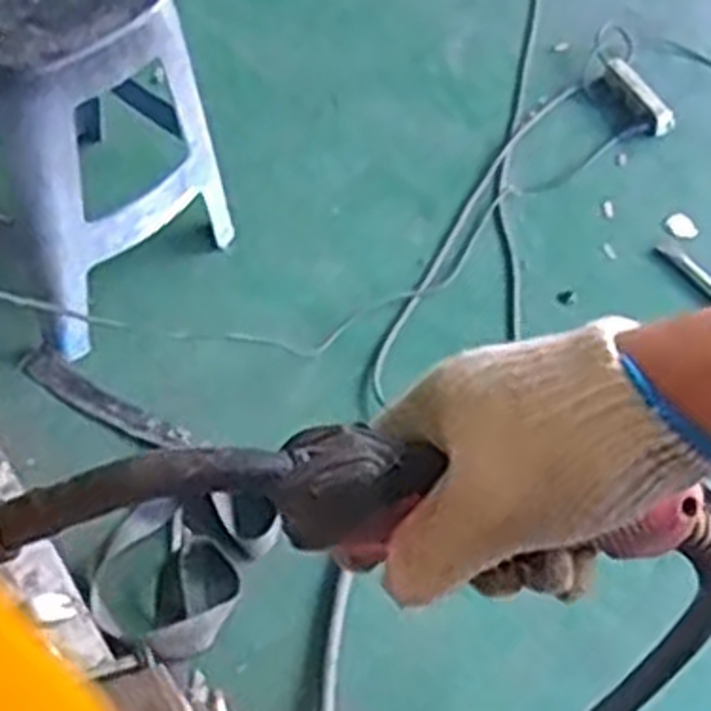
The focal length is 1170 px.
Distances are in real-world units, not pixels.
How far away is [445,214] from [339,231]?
19.3cm

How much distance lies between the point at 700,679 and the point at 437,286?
29.62 inches

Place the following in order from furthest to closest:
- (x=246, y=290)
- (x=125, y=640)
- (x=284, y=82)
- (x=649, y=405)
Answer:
1. (x=284, y=82)
2. (x=246, y=290)
3. (x=125, y=640)
4. (x=649, y=405)

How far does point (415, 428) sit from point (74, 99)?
3.866 ft

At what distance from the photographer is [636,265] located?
192.5 centimetres

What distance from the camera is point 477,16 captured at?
7.656 ft

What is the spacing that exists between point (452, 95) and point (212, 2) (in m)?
0.505

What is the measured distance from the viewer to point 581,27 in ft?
7.485

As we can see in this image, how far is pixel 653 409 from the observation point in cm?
38.6

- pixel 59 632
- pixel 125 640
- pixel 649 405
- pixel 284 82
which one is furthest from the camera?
pixel 284 82

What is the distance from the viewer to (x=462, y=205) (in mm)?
2000

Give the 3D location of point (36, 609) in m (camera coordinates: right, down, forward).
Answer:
(-0.250, 0.200, 0.920)

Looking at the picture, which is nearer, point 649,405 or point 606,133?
point 649,405

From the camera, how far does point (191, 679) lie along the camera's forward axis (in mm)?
1451

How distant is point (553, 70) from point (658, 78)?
0.196 m

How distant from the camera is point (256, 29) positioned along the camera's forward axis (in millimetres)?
2198

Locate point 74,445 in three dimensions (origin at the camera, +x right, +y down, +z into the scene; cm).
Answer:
(-40.0, 12.8, 167.2)

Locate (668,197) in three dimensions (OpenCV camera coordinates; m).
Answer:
(0.541, -0.273, 2.022)

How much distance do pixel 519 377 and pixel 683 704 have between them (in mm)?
1184

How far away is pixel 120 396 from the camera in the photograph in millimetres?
1690

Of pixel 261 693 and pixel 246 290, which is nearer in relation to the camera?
pixel 261 693

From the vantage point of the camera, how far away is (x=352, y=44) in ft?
7.219

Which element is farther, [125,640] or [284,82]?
[284,82]
